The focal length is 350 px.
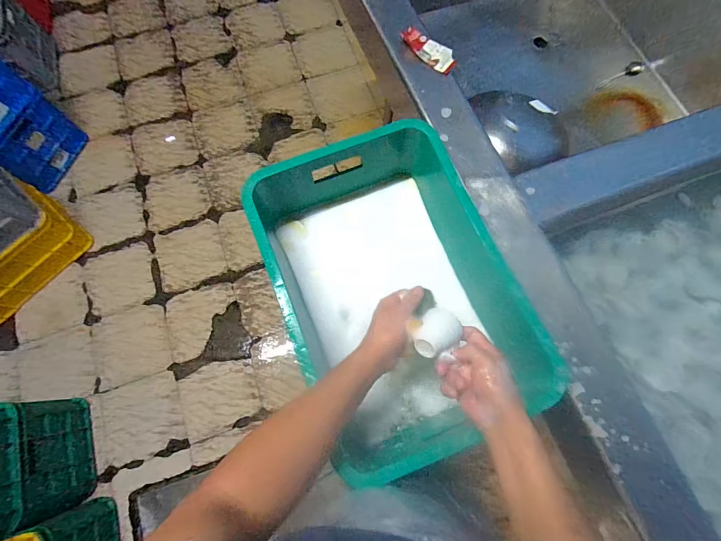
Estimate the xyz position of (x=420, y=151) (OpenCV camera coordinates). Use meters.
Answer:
(0.112, -0.224, 0.652)

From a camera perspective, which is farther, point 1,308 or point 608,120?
point 1,308

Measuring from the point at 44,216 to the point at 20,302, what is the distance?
0.391 meters

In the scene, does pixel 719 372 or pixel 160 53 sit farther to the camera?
pixel 160 53

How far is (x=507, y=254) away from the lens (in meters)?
0.587

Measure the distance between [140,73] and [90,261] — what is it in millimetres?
1152

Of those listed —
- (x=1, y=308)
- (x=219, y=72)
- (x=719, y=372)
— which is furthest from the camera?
(x=219, y=72)

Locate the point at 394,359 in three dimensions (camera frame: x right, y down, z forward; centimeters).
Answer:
(4.7, 12.5, 48.7)

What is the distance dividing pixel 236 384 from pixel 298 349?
986 mm

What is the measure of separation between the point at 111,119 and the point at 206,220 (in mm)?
907

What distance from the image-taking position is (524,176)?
641mm

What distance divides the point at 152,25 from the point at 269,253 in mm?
2357

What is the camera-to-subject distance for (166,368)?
1363mm

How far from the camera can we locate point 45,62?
192.9cm

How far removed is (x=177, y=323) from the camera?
1.434 meters

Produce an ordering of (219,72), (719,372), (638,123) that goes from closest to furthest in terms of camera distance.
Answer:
(719,372), (638,123), (219,72)

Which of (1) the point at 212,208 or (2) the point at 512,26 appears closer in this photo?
(2) the point at 512,26

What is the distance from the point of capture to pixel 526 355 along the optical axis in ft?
1.824

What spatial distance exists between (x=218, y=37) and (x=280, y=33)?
36.3 cm

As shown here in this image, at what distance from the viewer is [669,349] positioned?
0.649m

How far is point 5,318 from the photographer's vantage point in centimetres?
145.6

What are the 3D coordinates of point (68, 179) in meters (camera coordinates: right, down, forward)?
(-1.444, -0.449, 1.717)

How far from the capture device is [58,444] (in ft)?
3.902
